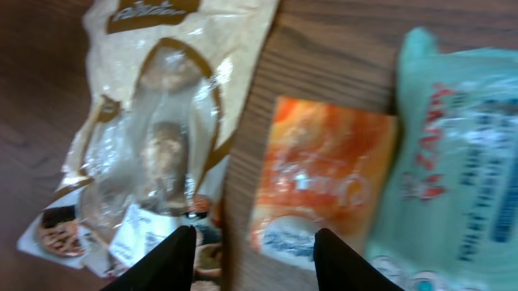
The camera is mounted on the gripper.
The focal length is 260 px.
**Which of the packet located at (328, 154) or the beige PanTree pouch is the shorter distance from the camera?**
The packet

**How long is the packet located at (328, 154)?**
~7.3 cm

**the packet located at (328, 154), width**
~5.1 cm

